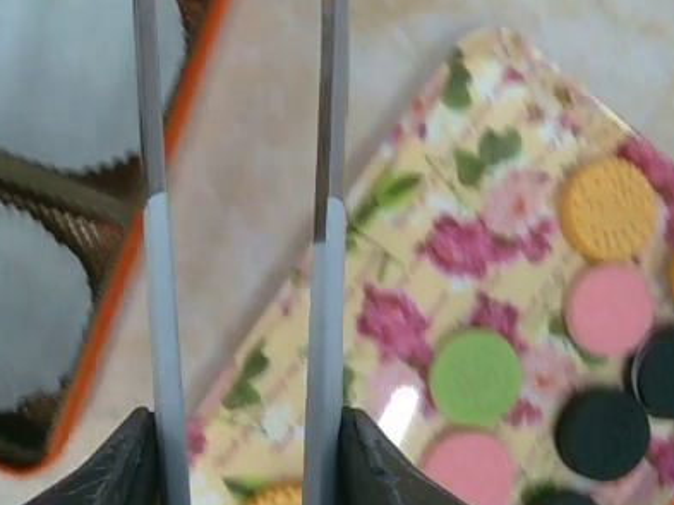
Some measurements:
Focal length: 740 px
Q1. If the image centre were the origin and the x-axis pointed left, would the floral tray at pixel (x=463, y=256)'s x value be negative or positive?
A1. negative

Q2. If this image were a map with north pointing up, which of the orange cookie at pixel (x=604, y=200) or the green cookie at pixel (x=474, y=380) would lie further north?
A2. the orange cookie

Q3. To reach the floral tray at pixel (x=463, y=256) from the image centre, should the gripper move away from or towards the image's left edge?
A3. away from

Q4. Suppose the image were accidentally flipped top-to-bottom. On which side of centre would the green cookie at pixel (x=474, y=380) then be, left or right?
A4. right

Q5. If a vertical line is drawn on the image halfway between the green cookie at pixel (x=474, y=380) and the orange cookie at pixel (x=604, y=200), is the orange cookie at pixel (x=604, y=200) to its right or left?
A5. right

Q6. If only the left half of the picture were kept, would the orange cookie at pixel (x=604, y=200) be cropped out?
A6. yes

